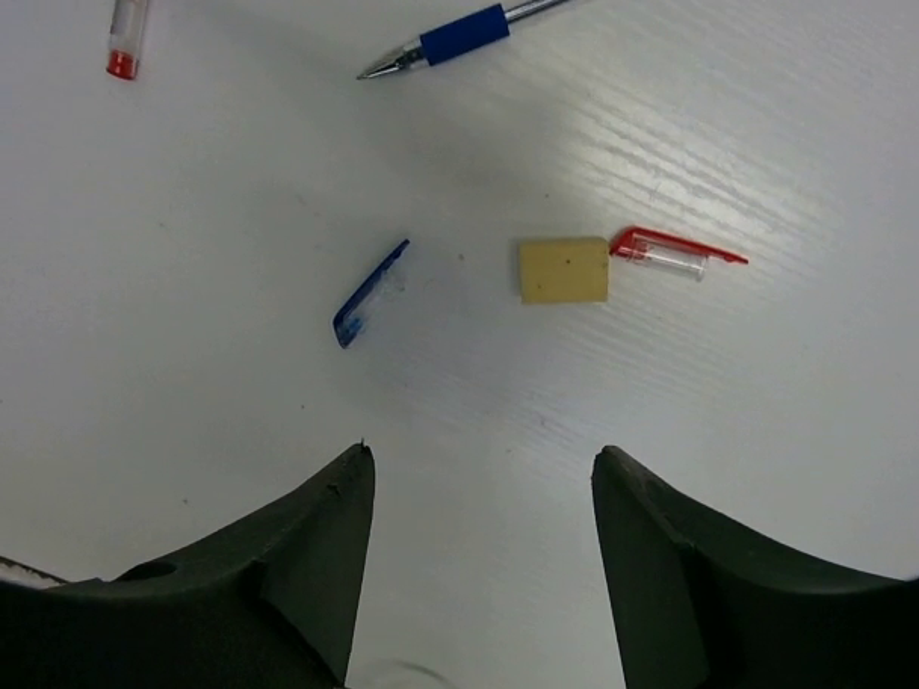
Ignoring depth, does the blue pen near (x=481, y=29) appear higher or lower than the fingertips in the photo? The blue pen near (x=481, y=29) is higher in the photo.
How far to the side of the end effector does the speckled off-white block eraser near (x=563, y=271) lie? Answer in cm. My estimate is 2.9 cm to the right.
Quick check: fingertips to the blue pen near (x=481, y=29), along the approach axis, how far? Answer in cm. Looks like 13.3 cm.
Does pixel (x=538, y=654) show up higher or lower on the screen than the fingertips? In the picture, pixel (x=538, y=654) appears lower than the fingertips.
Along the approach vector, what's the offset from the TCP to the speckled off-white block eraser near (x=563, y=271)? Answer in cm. Approx. 8.9 cm.
